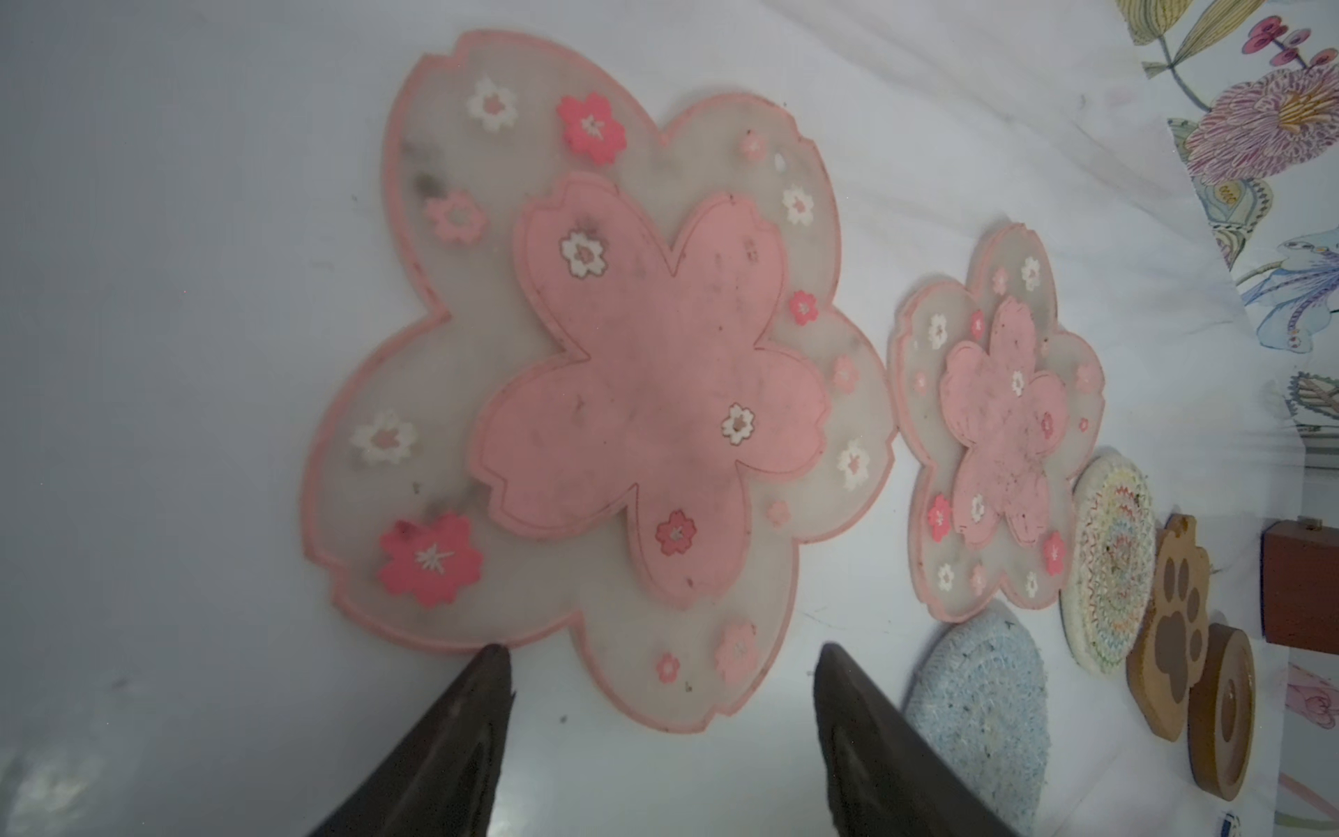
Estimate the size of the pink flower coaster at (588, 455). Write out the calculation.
Real size ≈ 12.2 cm
Edges: (550, 633), (688, 110)
Apparent size = √((688 − 550)² + (633 − 110)²) = 541 px
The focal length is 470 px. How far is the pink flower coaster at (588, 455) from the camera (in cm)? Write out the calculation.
Depth = focal length × real size ÷ apparent size = 470 × 12.2 ÷ 541 = 10.6 cm
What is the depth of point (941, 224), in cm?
17.6
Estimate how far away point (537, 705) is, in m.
0.102
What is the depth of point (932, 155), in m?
0.174
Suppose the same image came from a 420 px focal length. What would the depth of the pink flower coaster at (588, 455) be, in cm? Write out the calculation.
Depth = focal length × real size ÷ apparent size = 420 × 12.2 ÷ 541 = 9.5 cm
